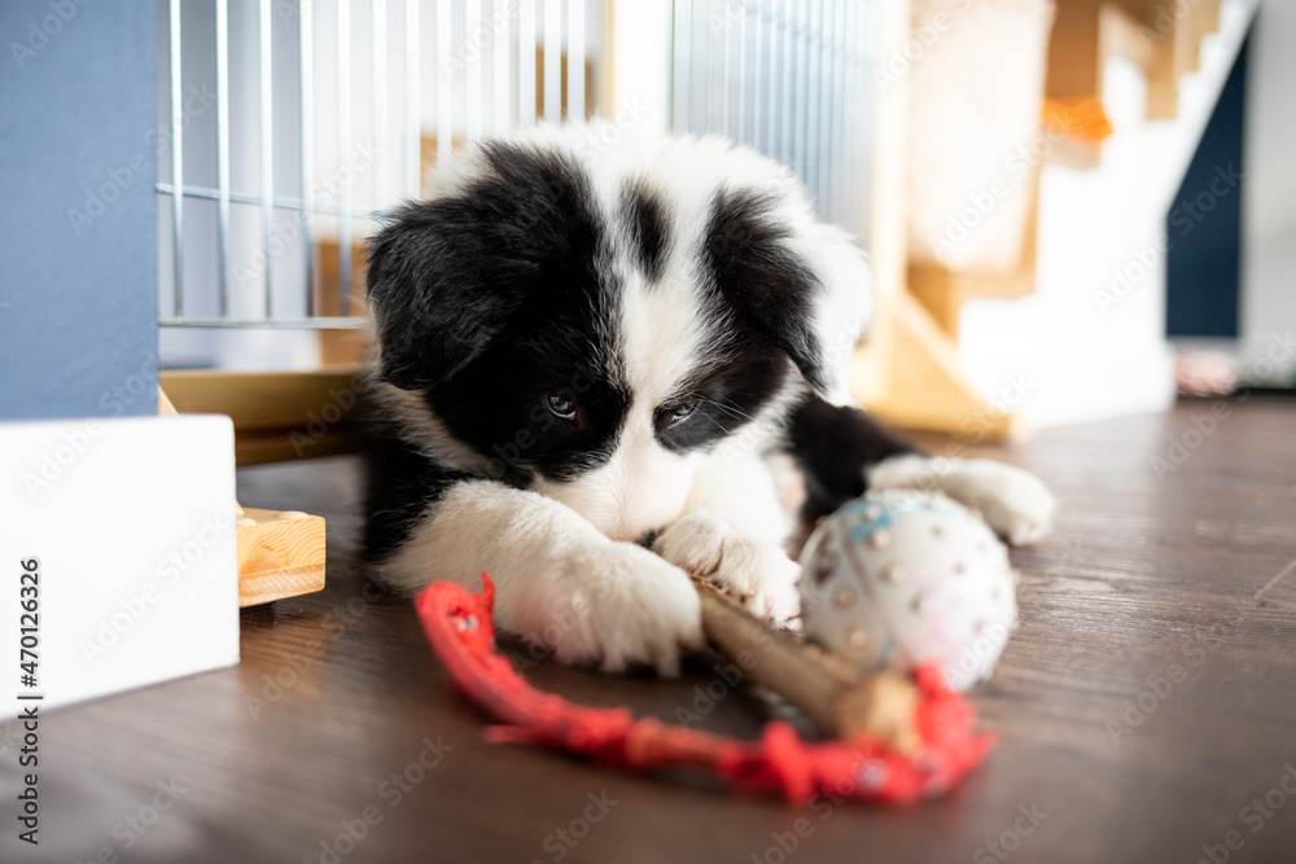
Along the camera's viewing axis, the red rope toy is 38.2 cm out.
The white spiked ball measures 6.4 cm across.
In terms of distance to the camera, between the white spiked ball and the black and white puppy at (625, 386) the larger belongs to the black and white puppy.
